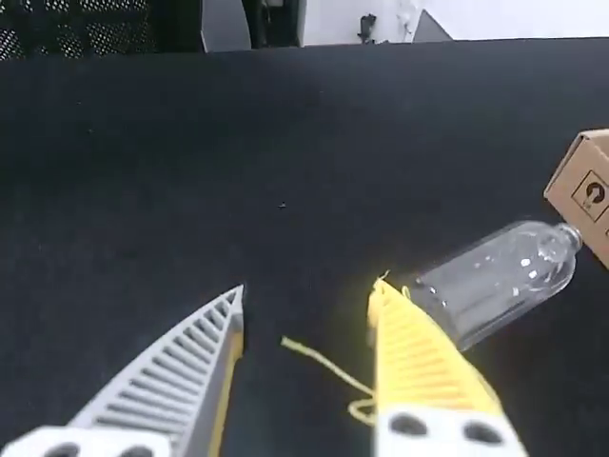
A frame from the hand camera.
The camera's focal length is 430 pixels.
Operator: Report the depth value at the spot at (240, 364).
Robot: ~20.6 centimeters.
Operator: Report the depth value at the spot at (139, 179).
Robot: ~28.0 centimeters.
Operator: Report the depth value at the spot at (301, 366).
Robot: ~20.7 centimeters.
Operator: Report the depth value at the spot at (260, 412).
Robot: ~19.2 centimeters.
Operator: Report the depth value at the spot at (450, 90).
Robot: ~37.7 centimeters.
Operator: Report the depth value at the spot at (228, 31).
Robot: ~61.4 centimeters.
